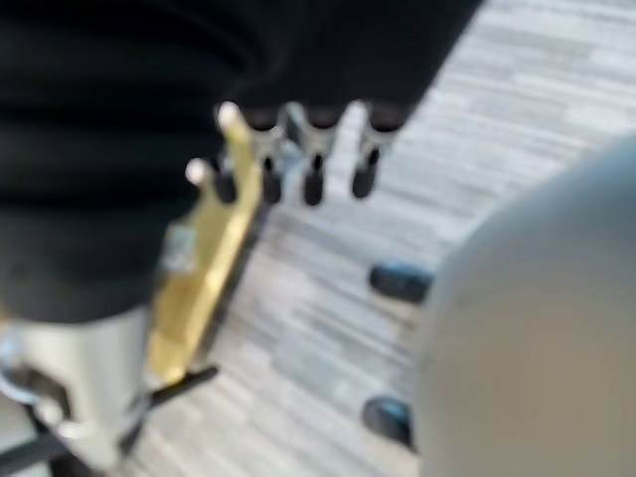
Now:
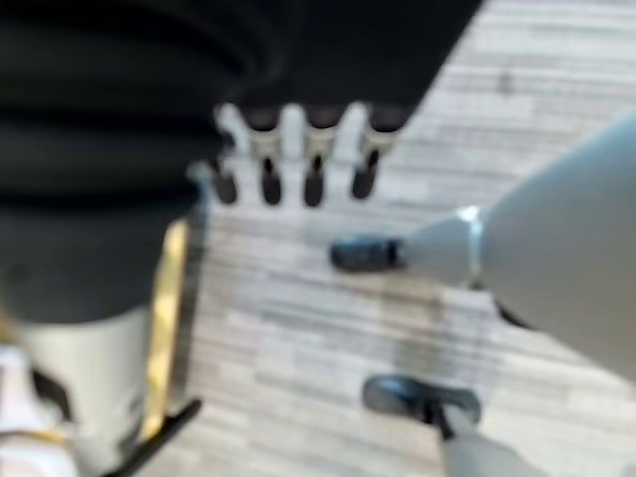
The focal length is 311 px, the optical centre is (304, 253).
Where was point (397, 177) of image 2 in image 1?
[452, 220]
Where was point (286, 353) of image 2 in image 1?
[304, 350]
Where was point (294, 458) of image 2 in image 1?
[284, 448]
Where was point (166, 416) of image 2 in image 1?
[187, 372]
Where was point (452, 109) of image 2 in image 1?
[525, 171]
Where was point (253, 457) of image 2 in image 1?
[249, 434]
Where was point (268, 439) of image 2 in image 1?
[266, 423]
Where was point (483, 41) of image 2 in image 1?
[573, 114]
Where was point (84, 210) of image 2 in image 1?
on the gripper
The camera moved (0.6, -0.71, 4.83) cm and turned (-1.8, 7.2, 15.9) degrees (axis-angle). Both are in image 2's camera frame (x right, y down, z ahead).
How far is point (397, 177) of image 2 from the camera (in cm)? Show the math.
Same point in image 1: (452, 220)
Lens distortion: small
With the camera's turn undone = (452, 220) rotated by (1.8, -7.2, -15.9) degrees = (393, 180)
Shift in x = 393 - 397 = -4 px, too small to triangulate
Depth ≈ 54.3 cm
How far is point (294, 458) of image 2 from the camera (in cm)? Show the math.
Same point in image 1: (284, 448)
Lens distortion: small
With the camera's turn undone = (284, 448) rotated by (1.8, -7.2, -15.9) degrees = (298, 439)
Shift in y = 439 - 458 = -19 px
Pixels from centre = 439 - 253 = 186 px
Depth = (focal length × move down - pixels from centre × move ahead) / shift = (311 × (-0.71) - 186 × 4.83) / (-19) = (-220.81 - 898.38) / (-19) = -1119.19 / (-19) = 58.9 cm
